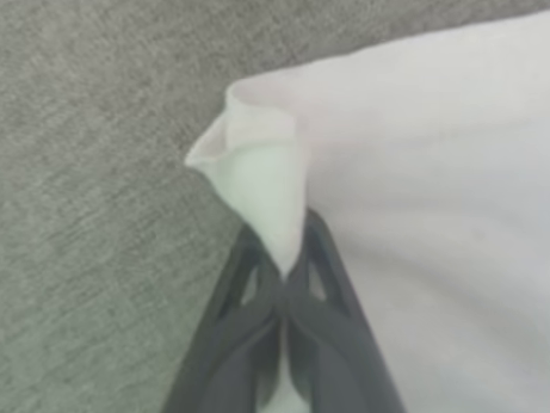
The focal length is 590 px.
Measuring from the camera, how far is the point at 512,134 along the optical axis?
0.103 meters

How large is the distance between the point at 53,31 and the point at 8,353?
6.4 centimetres

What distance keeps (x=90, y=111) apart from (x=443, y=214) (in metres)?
0.070

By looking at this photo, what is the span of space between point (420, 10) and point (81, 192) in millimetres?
73

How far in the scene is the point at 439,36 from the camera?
0.105m

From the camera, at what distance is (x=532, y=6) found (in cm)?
10.4

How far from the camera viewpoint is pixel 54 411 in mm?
114

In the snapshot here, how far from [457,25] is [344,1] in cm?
2.2

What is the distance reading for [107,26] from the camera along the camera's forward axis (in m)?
0.115

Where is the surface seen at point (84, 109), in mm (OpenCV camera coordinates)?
(-37, -19, 115)

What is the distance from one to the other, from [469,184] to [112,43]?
0.073 metres

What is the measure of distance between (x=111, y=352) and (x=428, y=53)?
0.269 feet

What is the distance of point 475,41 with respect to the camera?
0.104 m

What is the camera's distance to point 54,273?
0.115 m

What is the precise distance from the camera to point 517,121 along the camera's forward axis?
0.103 meters

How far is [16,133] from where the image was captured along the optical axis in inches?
4.59

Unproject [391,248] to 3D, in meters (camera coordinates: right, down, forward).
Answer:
(0.021, 0.007, 0.104)

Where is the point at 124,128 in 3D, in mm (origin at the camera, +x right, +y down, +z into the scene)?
(-29, -15, 113)
